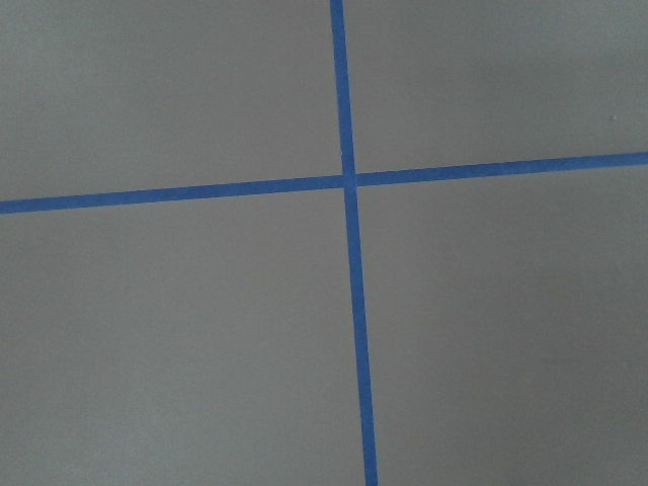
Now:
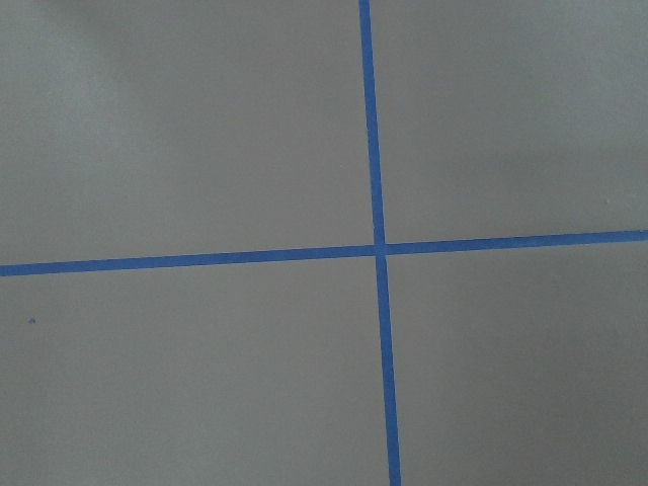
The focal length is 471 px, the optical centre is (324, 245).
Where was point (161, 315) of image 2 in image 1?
[98, 262]
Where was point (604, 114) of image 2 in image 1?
[615, 13]
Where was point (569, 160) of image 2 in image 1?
[571, 69]
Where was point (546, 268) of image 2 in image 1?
[540, 198]
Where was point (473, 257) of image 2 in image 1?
[456, 187]
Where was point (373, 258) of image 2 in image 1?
[341, 190]
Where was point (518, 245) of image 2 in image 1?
[509, 172]
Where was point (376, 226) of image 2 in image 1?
[344, 152]
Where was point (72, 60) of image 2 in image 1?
out of view
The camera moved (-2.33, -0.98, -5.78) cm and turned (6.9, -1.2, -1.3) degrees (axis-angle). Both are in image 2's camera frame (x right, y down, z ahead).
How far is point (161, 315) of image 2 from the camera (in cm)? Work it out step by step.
Match in image 1: (98, 262)
Lens distortion: small
Corrected for the turn = (98, 262) rotated by (-6.9, 1.2, 1.3) degrees = (107, 314)
Parallax in x = 107 − 161 = -54 px
Pixels from centre = 107 − 324 = -217 px
Depth = (focal length × move right − pixels from centre × move ahead) / parallax = (471 × (-2.33) − (-217) × (-5.78)) / (-54) = (-1097.43 − 1254.26) / (-54) = -2351.69 / (-54) = 43.5 cm
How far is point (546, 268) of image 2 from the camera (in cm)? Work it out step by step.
Match in image 1: (540, 198)
Lens distortion: small
Corrected for the turn = (540, 198) rotated by (-6.9, 1.2, 1.3) degrees = (552, 260)
Parallax in y = 260 − 268 = -8 px, too small to triangulate
Estimated depth ≈ 42.0 cm
